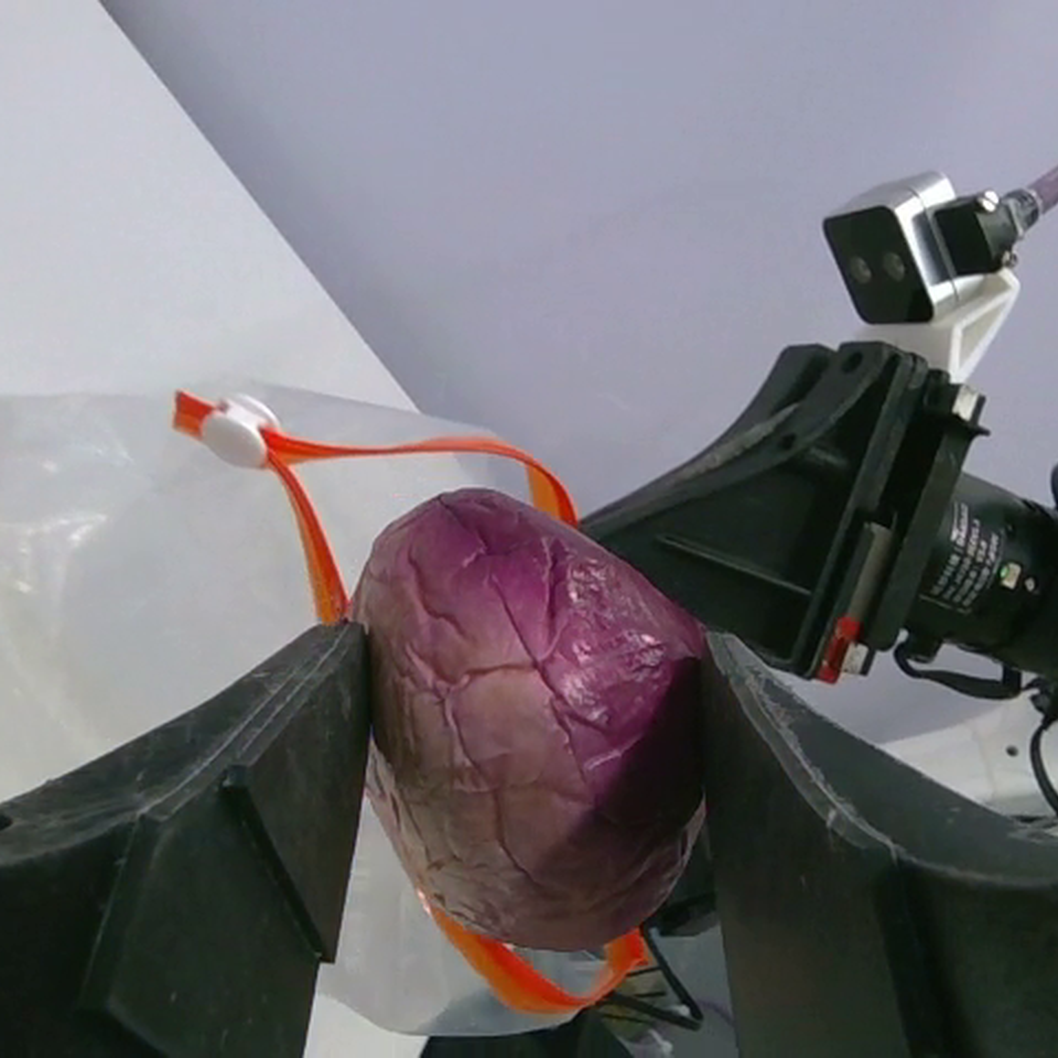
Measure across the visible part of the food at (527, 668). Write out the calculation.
Physical span ≈ 6.4 cm
Opposite edges: (524, 946), (530, 507)
Span in pixels = √((530 − 524)² + (946 − 507)²) = 439 px
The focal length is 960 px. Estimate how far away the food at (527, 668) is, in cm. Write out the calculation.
Depth = focal length × physical span / span in pixels = 960 × 6.4 / 439 = 14.0 cm
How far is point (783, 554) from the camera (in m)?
0.283
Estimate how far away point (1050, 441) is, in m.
0.756
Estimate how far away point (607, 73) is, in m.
0.697
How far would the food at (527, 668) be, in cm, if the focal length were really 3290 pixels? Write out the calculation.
Depth = focal length × physical span / span in pixels = 3290 × 6.4 / 439 = 48.0 cm
